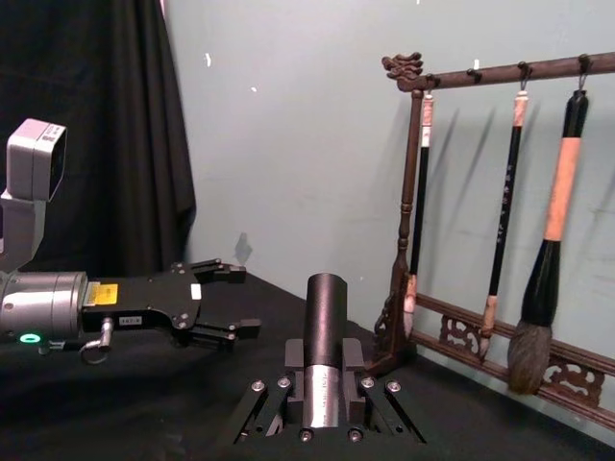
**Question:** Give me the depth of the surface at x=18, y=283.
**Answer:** The surface at x=18, y=283 sits 296 millimeters from the camera.

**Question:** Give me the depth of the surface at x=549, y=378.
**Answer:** The surface at x=549, y=378 sits 335 millimeters from the camera.

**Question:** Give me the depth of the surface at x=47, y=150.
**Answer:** The surface at x=47, y=150 sits 230 millimeters from the camera.

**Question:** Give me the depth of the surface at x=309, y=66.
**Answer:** The surface at x=309, y=66 sits 602 millimeters from the camera.

